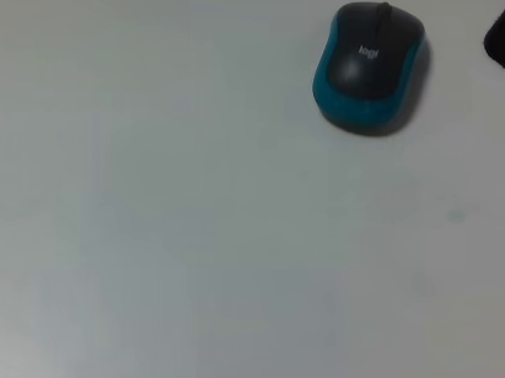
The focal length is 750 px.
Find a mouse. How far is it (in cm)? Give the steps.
Pixel: (366, 71)
Opposite edges: (350, 130), (385, 2)
Size in the image = √((385 - 350)² + (130 - 2)²) = 133 px
True size ≈ 8.1 cm
Depth = focal length × true size / size in the image = 750 × 8.1 / 133 = 45.7 cm
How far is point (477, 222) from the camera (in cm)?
42.1
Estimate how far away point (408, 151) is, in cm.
44.7
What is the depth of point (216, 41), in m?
0.497
